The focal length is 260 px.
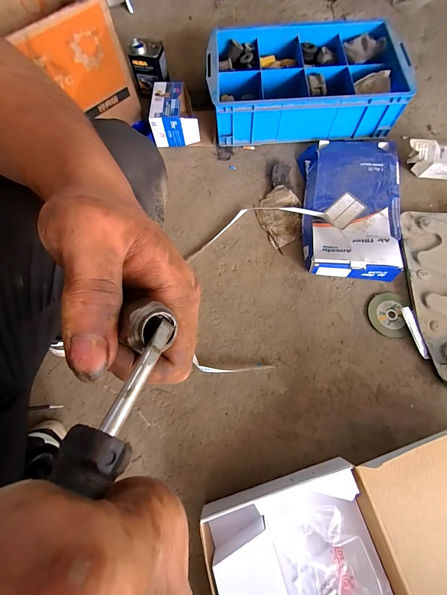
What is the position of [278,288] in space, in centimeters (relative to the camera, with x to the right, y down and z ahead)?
(13.1, -2.1, 62.9)

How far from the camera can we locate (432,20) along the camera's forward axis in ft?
3.116

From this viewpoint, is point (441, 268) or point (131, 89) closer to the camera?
point (441, 268)

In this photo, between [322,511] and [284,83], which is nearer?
[322,511]

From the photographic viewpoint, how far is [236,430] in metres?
0.534

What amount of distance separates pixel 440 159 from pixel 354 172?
0.204 m

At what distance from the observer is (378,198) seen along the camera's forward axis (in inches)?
27.12

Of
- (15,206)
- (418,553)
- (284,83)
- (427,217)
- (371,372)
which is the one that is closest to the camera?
(15,206)

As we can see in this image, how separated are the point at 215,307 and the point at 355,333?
32.4 cm

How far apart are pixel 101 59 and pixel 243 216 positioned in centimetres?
47.1

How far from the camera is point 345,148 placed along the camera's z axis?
728 millimetres

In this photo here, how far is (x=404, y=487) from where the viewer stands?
0.448 metres

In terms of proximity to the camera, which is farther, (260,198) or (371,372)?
(260,198)

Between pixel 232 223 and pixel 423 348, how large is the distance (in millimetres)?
523

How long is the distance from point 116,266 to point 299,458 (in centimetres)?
55.8

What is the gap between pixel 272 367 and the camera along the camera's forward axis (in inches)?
22.38

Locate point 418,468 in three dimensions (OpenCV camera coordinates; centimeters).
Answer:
(33.6, 29.6, 45.2)

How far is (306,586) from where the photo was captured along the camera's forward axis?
452mm

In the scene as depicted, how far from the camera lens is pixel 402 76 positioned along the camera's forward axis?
67.5cm

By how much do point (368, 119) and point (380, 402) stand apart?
0.722 m

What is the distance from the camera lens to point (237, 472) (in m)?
0.515

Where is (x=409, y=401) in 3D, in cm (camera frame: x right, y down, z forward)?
(38.7, 21.6, 54.5)

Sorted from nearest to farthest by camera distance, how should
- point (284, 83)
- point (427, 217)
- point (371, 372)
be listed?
point (371, 372) → point (427, 217) → point (284, 83)
